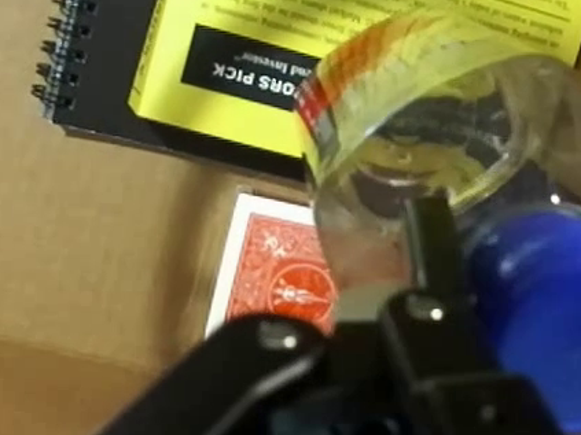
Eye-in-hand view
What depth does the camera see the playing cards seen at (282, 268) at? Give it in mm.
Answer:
368 millimetres
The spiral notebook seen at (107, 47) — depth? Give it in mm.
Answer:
348 millimetres
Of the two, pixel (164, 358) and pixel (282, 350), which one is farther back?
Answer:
pixel (164, 358)
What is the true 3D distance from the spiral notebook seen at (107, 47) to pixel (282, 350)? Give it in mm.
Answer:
251 millimetres
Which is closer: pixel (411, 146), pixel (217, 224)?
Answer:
pixel (411, 146)
